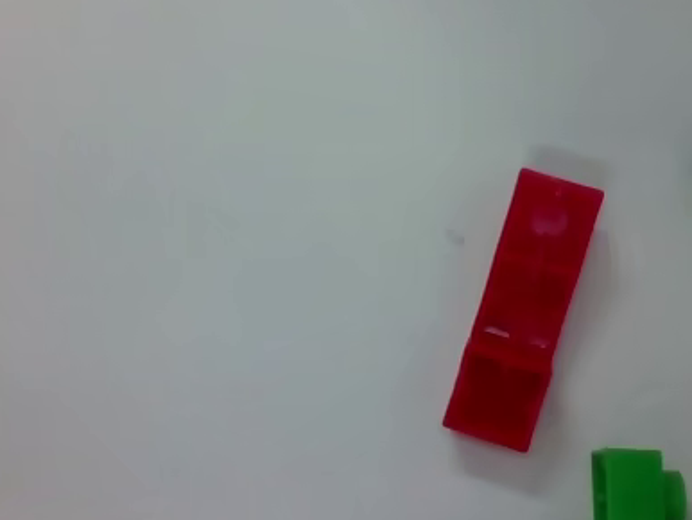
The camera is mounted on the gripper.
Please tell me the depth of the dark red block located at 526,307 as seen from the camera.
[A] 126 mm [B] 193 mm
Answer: B
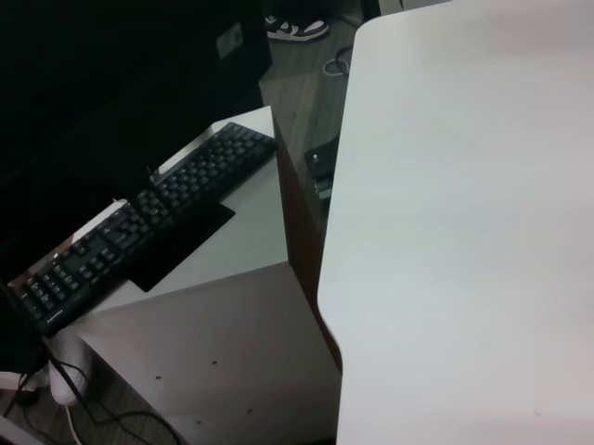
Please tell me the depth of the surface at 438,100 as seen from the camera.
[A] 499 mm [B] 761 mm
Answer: A
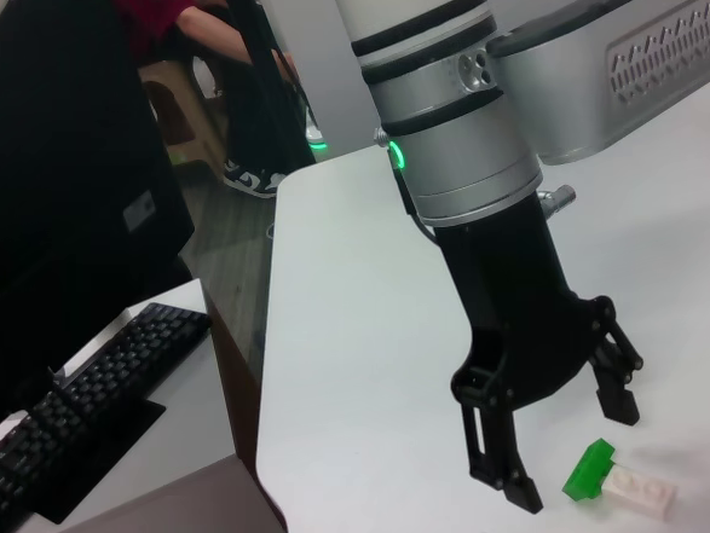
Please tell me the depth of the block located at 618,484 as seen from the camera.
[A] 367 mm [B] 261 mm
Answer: A
